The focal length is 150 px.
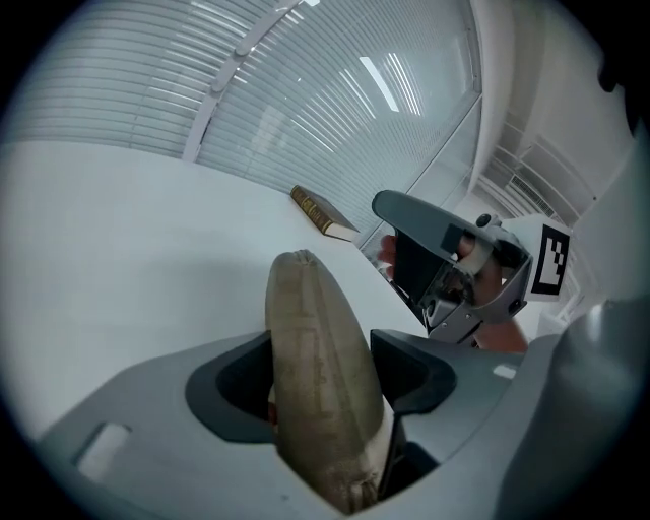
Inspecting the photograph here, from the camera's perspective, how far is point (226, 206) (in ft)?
0.81

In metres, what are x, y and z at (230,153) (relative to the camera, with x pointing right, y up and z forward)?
(-0.256, 0.278, 0.328)

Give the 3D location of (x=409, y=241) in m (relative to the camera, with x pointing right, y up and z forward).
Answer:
(0.082, 0.015, 0.137)

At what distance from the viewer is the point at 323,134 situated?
425mm

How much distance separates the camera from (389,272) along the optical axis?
170 mm

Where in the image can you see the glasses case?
(304, 296)

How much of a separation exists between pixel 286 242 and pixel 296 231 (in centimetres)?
6.4

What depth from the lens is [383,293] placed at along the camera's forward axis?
382 millimetres

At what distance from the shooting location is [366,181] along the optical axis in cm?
69.3

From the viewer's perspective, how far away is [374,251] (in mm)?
1401

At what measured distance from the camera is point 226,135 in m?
0.29

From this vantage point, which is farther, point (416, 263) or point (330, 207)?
point (330, 207)

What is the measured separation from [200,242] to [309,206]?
1.083ft

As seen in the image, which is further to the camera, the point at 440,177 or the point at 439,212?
the point at 440,177

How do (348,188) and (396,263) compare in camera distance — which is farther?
(348,188)

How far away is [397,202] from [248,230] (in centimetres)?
22.7

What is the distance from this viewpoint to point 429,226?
0.10 meters

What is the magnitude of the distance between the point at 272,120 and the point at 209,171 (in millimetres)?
215
